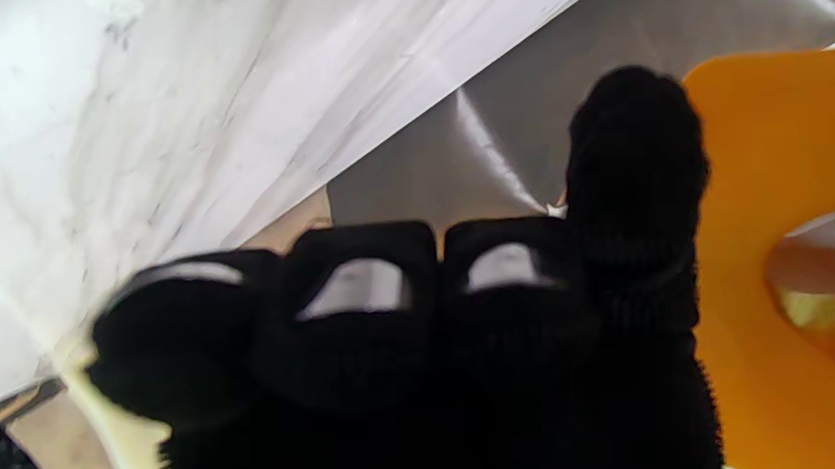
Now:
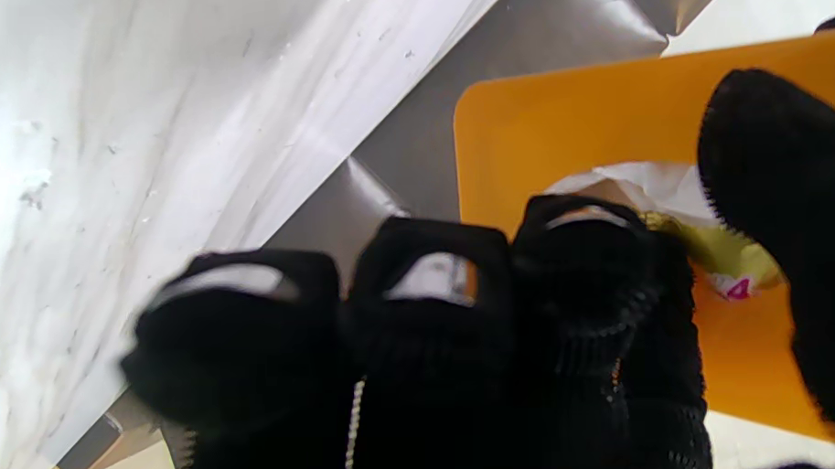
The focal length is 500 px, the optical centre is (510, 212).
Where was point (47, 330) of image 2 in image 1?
[128, 197]
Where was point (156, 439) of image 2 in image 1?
hidden
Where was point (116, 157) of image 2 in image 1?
[221, 11]
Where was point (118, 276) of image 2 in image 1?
[207, 157]
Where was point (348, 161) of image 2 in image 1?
[458, 93]
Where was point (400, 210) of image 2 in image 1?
[500, 158]
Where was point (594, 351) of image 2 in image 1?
on the gripper
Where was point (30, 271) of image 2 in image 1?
[113, 126]
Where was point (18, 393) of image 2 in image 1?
[95, 254]
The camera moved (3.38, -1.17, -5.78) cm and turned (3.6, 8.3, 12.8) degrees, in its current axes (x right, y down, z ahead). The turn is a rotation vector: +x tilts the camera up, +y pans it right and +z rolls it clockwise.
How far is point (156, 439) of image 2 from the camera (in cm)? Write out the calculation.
Same point in image 1: hidden, so can't triangulate
Depth by eye ≈ 63.8 cm
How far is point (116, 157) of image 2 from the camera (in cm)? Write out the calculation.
Same point in image 1: (221, 11)
Lens distortion: small
With the camera's turn undone = (221, 11) rotated by (-3.6, -8.3, -12.8) degrees = (83, 110)
Disparity in y = 110 - 157 = -47 px
Pixels from centre = 110 - 212 = -102 px
Depth = (focal length × move down - pixels from centre × move ahead) / disparity = (500 × (-1.17) - (-102) × (-5.78)) / (-47) = (-585 - 589.56) / (-47) = -1174.56 / (-47) = 25.0 cm
